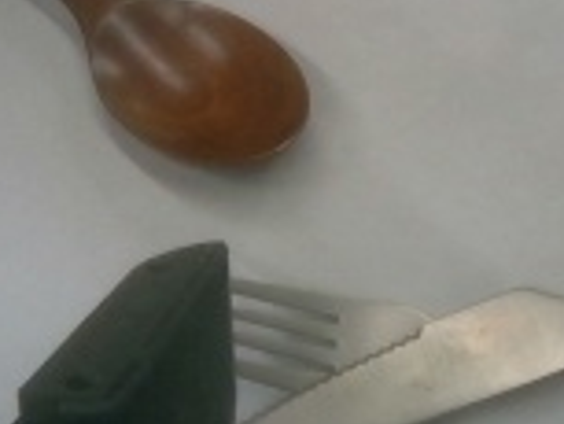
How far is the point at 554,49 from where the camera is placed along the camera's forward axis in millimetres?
205

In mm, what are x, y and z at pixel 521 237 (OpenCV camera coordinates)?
(58, 6, 186)

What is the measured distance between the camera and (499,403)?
17.1cm

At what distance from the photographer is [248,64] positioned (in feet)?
0.642

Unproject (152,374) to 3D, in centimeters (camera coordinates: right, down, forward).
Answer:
(-1.1, 1.5, 7.5)

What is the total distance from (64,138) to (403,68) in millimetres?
89

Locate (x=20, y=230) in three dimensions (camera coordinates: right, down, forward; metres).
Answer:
(-0.063, 0.005, 0.208)

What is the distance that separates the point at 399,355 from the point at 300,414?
0.025 meters

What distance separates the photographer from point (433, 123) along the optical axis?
20.2 cm

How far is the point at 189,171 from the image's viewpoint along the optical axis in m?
0.207

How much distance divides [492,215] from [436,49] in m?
0.050

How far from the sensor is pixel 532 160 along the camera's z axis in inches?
7.62

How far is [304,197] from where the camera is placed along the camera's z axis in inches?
7.86

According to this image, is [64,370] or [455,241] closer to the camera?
[64,370]

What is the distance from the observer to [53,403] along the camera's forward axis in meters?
0.070

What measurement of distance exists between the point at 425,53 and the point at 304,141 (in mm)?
41

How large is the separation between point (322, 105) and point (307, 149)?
0.013 meters

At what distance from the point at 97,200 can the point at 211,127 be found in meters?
0.038

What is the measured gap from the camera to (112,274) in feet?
0.654
